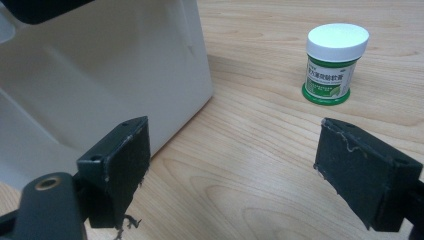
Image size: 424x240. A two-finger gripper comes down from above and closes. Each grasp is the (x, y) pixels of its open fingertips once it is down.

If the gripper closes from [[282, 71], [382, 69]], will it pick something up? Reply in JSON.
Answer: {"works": true}

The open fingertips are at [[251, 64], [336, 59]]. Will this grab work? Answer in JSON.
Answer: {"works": false, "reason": "finger_hits_object"}

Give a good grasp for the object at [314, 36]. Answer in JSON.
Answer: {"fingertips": [[291, 65], [374, 73]]}

